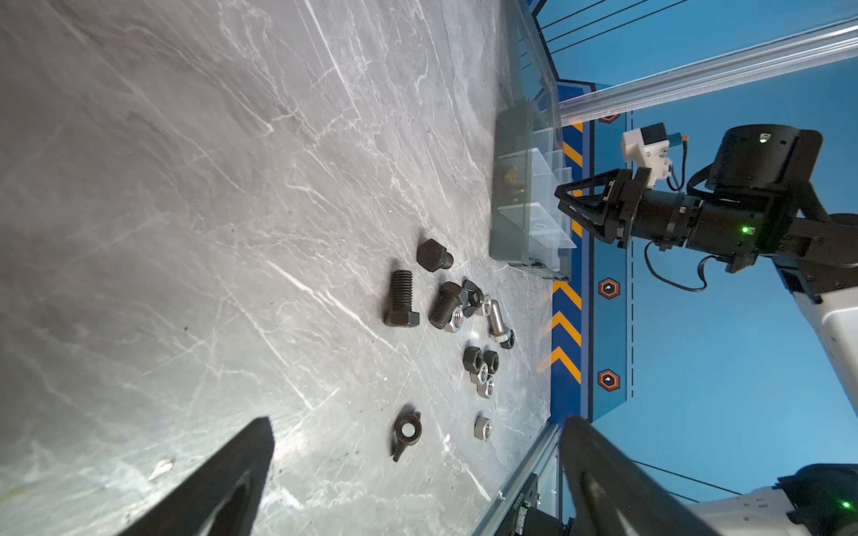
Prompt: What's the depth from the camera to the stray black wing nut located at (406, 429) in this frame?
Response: The distance from the camera to the stray black wing nut located at (406, 429) is 254 millimeters.

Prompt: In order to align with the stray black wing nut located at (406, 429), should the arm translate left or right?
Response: To line up with the stray black wing nut located at (406, 429), the gripper must shift left.

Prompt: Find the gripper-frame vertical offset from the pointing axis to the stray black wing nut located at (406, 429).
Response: The TCP, moving up or down in the tool frame to center on the stray black wing nut located at (406, 429), needs to go 144 millimeters down.

